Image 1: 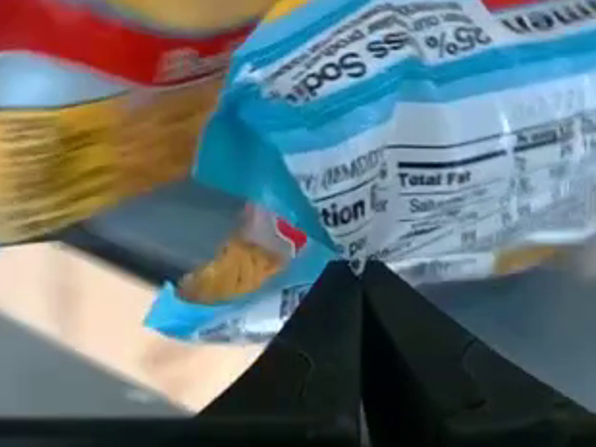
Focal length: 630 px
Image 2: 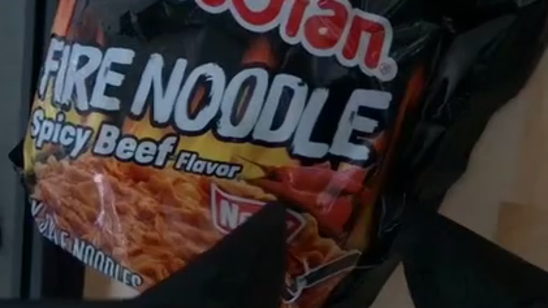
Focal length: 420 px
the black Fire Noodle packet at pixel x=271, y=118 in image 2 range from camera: 4.1 in
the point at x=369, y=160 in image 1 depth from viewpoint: 4.2 in
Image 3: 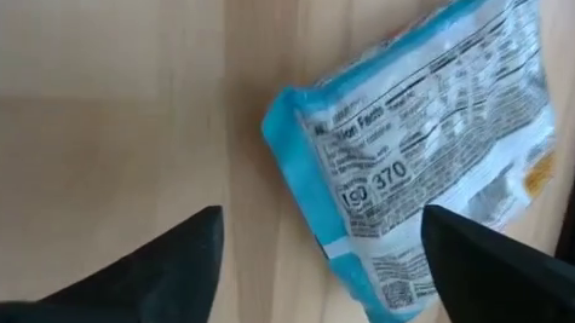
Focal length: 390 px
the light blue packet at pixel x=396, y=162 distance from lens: 5.6 in
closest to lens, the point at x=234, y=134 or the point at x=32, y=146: the point at x=32, y=146
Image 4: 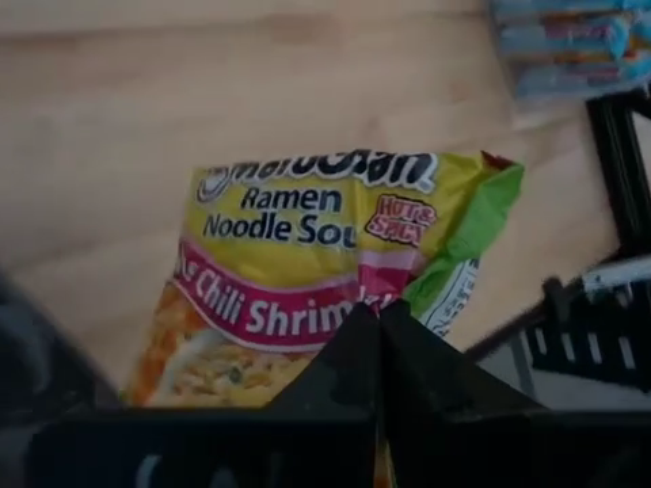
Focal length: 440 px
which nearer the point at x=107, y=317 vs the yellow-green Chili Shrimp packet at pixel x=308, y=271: the yellow-green Chili Shrimp packet at pixel x=308, y=271
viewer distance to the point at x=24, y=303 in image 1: 15.5 in
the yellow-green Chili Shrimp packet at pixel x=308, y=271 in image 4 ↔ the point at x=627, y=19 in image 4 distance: 17.9 in
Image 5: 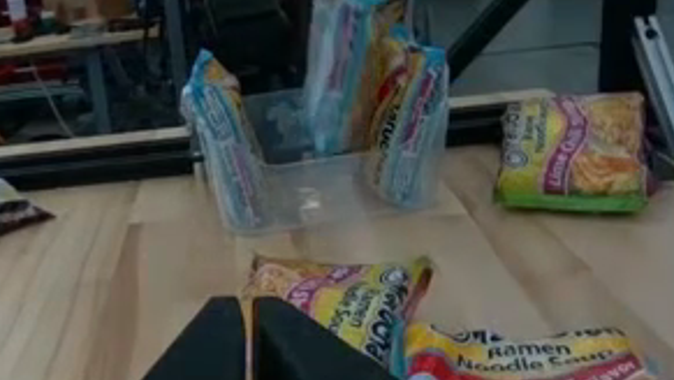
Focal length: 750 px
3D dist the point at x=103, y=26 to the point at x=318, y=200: 90.2 in
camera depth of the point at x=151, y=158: 29.9 in
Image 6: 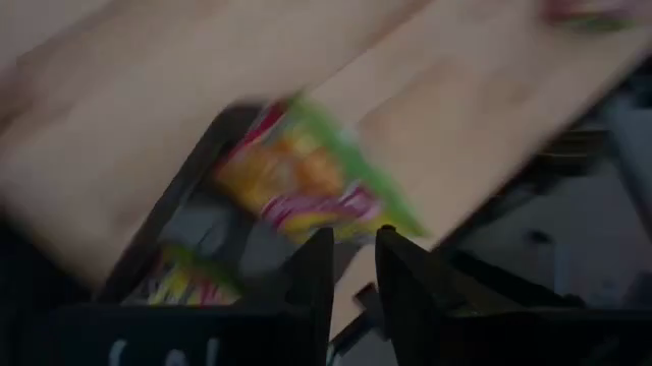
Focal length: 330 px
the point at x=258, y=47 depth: 10.5 in
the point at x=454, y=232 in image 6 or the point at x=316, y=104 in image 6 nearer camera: the point at x=316, y=104 in image 6
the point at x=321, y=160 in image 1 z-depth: 4.1 in
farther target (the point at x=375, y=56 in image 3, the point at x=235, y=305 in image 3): the point at x=235, y=305 in image 3
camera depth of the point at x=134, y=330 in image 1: 14.1 in
